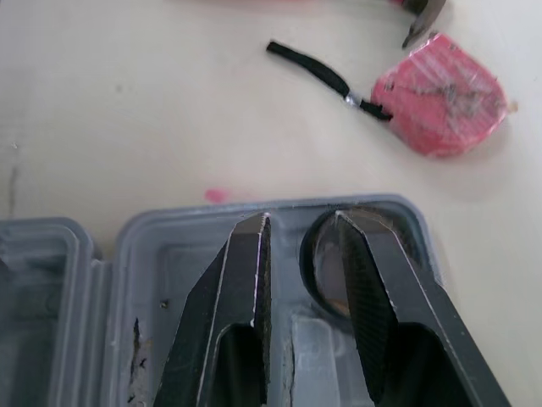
Of the surface at <343, 361> and the surface at <529, 103>, which is a longer way from the camera? -> the surface at <529, 103>
What's the depth of the surface at <347, 370> in this frame? -> 111 millimetres
Where along the depth axis is the surface at <439, 142>, counting from the camera? -> 150 millimetres
camera to the surface at <338, 358> longer than camera to the surface at <234, 119>? -> no
Does the surface at <420, 91> sit beyond the 70 millimetres mark from the camera? -> yes
